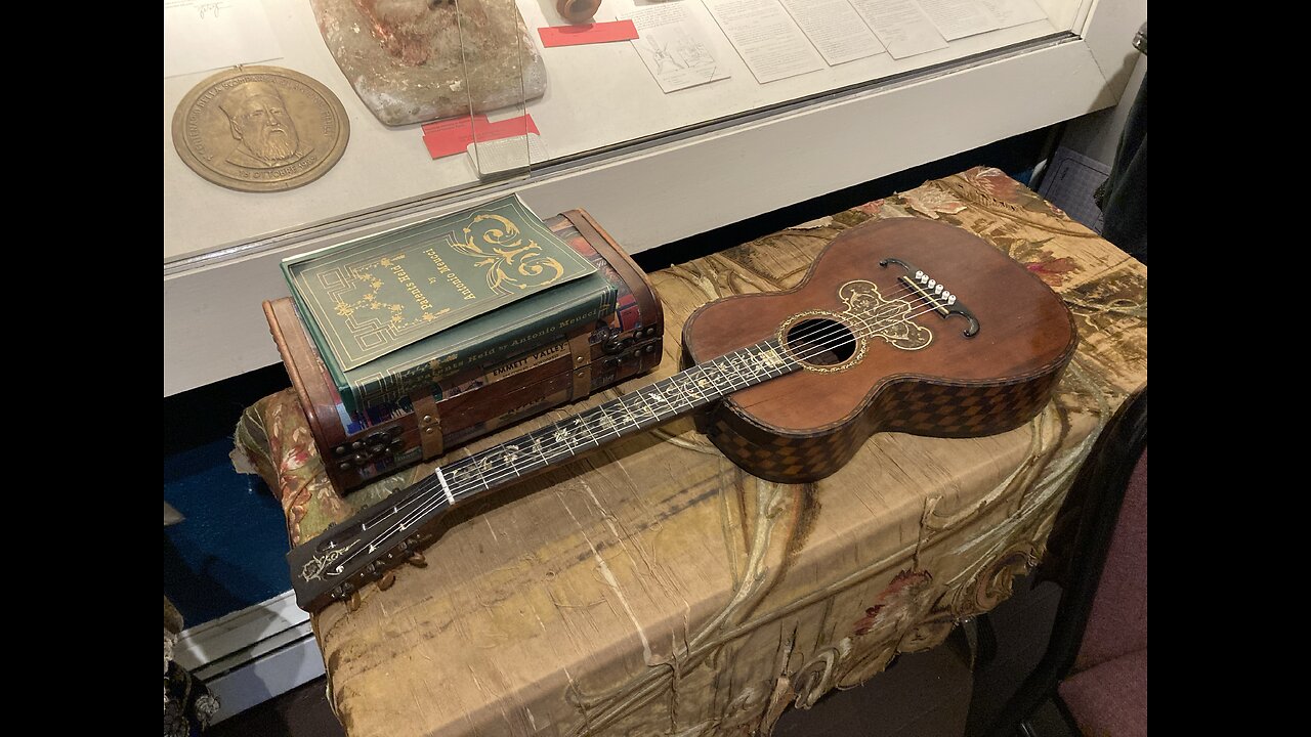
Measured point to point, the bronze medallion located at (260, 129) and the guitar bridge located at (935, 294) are 863 mm apart.
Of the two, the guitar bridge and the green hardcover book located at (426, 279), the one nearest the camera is the green hardcover book.
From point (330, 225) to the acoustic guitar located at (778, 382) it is 585 mm.
